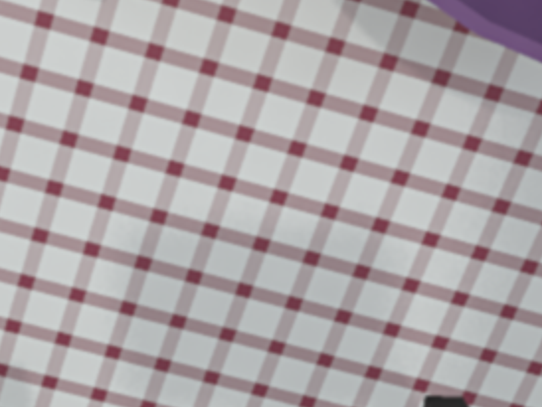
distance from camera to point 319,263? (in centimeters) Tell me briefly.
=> About 25.7 centimeters.
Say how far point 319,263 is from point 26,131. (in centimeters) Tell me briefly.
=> They're about 7.6 centimeters apart.
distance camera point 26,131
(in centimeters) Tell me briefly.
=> Point 26,131 sits about 23.5 centimeters away.
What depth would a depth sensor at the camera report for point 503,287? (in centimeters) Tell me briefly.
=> Looks like 26.5 centimeters.
